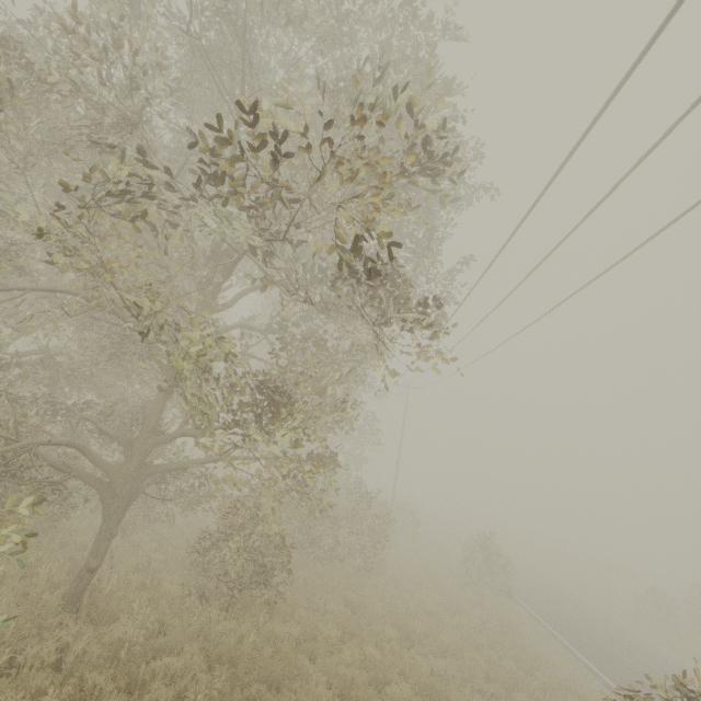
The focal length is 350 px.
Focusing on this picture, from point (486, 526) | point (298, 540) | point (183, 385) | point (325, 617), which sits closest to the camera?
point (183, 385)

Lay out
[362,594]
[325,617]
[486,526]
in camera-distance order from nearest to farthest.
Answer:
1. [325,617]
2. [362,594]
3. [486,526]

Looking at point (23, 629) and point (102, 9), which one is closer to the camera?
point (102, 9)

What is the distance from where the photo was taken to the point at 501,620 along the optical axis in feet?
48.2

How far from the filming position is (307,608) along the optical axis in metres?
10.9

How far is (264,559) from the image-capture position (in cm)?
1016

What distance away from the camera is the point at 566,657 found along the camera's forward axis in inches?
522

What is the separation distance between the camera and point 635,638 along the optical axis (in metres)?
18.3

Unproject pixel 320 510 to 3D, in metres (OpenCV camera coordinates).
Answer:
(-0.77, 4.10, 8.95)

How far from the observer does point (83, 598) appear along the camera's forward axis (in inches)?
294

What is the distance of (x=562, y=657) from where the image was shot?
13.1 m

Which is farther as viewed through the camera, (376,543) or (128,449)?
(376,543)

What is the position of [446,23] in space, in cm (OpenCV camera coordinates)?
(219, -747, 801)

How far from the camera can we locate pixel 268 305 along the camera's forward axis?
2028 cm

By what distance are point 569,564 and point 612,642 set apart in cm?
2296

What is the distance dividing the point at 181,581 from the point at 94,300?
8.11 metres

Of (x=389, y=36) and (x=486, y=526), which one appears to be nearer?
(x=389, y=36)

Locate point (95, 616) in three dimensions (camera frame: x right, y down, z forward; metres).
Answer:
(-5.39, 5.62, 7.42)

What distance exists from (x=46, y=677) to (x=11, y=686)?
1.44ft

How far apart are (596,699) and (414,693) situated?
6981mm
